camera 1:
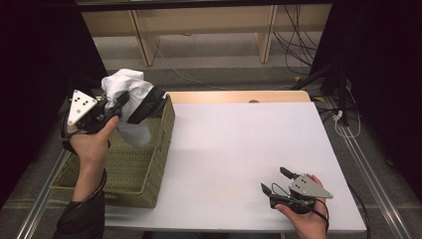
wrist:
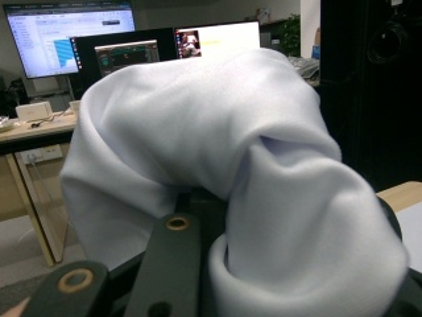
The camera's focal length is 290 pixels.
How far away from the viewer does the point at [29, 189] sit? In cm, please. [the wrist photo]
152 cm from the camera.
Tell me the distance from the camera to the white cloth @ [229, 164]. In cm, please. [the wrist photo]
Somewhere near 7 cm.
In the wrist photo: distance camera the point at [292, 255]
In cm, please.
7 cm.
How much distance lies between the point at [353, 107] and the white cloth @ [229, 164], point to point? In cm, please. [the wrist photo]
About 151 cm, straight-line.
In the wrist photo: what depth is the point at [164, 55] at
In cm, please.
I'd estimate 183 cm.
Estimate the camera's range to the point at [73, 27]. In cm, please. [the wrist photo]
Around 387 cm.
